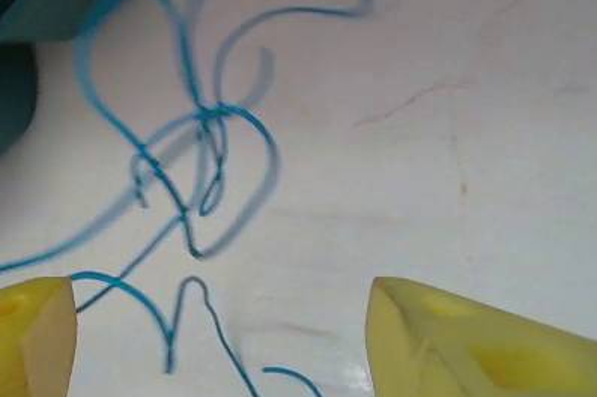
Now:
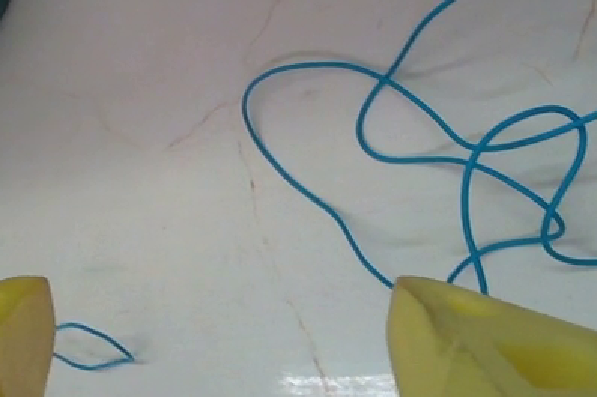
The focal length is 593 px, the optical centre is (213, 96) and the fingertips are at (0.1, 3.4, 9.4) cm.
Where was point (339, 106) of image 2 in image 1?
out of view
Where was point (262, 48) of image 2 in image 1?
[511, 24]
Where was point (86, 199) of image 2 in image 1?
[239, 166]
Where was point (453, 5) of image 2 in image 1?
out of view
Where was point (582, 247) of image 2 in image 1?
out of view
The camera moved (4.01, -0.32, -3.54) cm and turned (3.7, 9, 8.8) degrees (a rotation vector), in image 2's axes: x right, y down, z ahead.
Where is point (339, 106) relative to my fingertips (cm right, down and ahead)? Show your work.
Same point in image 1: out of view, so can't triangulate
Depth ≈ 21.7 cm
Right of the camera = (x - centre x) * depth / focal length = (339 - 213) * 21.7 / 593 = 4.6 cm
Down from the camera = (y - centre y) * depth / focal length = (106 - 96) * 21.7 / 593 = 0.4 cm
Offset = (right, down, depth) - fingertips = (4.6, 0.4, 21.7) - (0.1, 3.4, 9.4) = (4.5, -3.0, 12.3) cm
Is that point where the fingertips would close? no
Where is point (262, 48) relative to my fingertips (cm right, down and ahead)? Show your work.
Same point in image 1: (511, 24)
Lens distortion: small
Without the rotation = (511, 24) rotated by (-3.7, -9, -8.8) degrees = (390, 31)
Disparity in x = 390 - 262 = 128 px
Pixels from centre = 390 - 213 = 177 px
Depth = (focal length * move right - pixels from centre * move ahead) / disparity = (593 * 4.01 - 177 * (-3.54)) / 128 = (2377.93 - (-626.58)) / 128 = 3004.51 / 128 = 23.5 cm
Right of the camera = (x - centre x) * depth / focal length = (262 - 213) * 23.5 / 593 = 1.9 cm
Down from the camera = (y - centre y) * depth / focal length = (48 - 96) * 23.5 / 593 = -1.9 cm
Offset = (right, down, depth) - fingertips = (1.9, -1.9, 23.5) - (0.1, 3.4, 9.4) = (1.8, -5.3, 14.1) cm
Is that point where the fingertips would close? no
